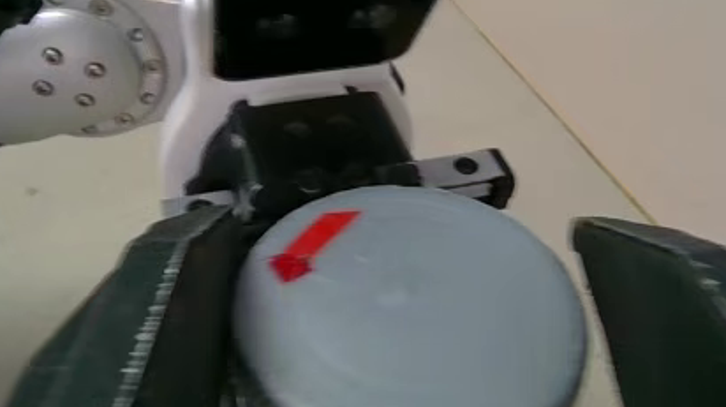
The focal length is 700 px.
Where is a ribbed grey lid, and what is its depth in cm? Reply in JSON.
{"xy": [413, 370], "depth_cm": 8.2}
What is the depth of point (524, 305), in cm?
8.9
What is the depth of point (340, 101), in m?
0.156
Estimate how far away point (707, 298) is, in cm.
7.1
